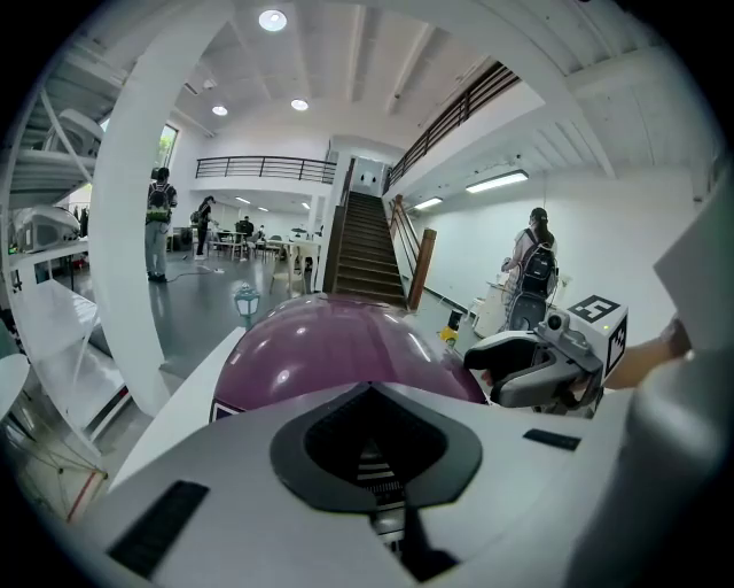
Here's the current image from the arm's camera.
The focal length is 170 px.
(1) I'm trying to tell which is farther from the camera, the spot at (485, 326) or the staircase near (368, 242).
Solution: the staircase near (368, 242)
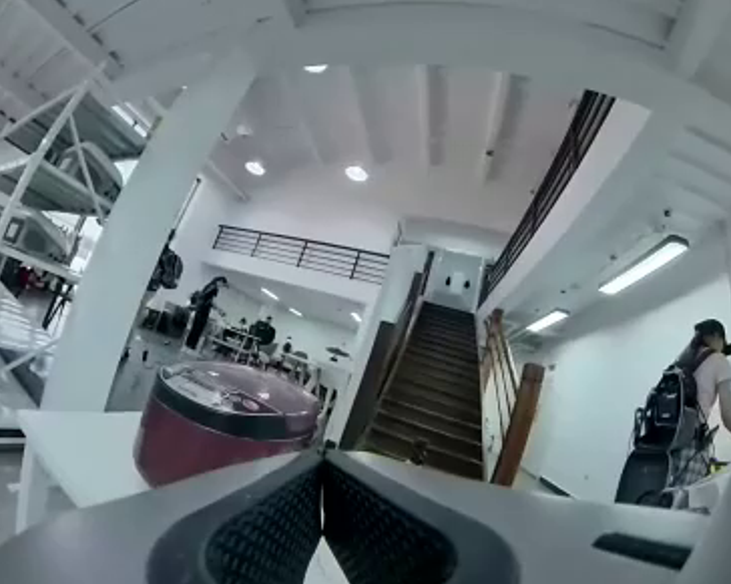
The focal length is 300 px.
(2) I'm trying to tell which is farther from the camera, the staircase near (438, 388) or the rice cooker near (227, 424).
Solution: the staircase
